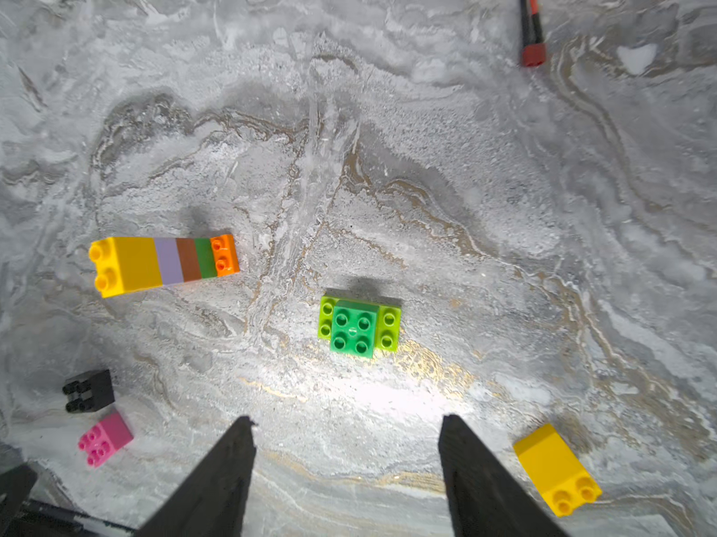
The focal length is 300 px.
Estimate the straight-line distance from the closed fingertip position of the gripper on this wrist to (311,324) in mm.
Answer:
161

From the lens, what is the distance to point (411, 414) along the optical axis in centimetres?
24.2

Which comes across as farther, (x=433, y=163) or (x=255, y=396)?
(x=255, y=396)

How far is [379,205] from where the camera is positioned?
23.6 centimetres

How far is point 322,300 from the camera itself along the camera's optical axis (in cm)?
24.0

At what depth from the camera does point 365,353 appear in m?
0.21

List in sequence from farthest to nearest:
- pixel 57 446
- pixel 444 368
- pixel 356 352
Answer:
pixel 57 446 → pixel 444 368 → pixel 356 352

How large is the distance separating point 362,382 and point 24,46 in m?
0.46

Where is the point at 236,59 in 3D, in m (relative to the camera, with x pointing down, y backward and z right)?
(-0.166, -0.251, -0.104)

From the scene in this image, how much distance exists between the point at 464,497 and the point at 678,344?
222 mm

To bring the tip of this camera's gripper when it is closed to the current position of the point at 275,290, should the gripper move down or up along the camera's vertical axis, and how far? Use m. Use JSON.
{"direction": "up", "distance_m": 0.031}

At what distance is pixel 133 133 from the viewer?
0.897 feet

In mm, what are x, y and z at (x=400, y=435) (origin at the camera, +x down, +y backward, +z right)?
(125, -245, 33)

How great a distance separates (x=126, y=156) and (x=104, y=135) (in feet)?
0.10

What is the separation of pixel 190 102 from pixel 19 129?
8.05 inches

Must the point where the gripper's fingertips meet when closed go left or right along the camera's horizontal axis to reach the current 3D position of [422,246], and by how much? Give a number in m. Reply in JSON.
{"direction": "right", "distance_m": 0.051}

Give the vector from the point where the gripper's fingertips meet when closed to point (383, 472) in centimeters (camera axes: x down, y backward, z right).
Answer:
(10.7, -15.4, 2.2)

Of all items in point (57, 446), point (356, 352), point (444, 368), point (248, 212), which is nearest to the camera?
point (356, 352)

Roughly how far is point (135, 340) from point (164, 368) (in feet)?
0.13

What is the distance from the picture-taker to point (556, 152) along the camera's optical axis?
0.696ft

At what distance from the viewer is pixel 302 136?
24.4 centimetres

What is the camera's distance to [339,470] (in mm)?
256

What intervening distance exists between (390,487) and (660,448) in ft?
0.62

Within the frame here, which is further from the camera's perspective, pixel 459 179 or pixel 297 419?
pixel 297 419

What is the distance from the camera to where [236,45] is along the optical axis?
0.821 ft

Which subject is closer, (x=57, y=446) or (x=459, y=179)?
(x=459, y=179)

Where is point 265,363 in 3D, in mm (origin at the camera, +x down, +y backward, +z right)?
(77, -263, -82)
